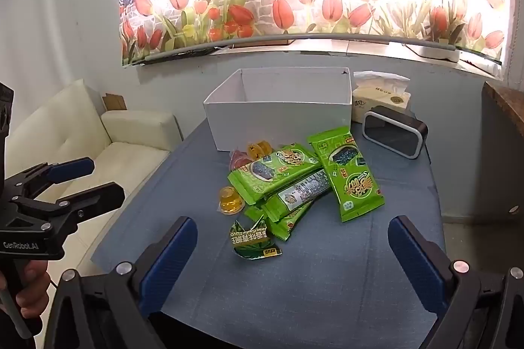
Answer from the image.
Operator: Right or left: which direction should I push the small green packet near <354, 184> to close its gap with the photo's centre line?
Robot: Left.
Operator: Suppose I mirror this picture across its vertical axis. Would the small green packet near <354, 184> then appear on the right or left?
Robot: Left.
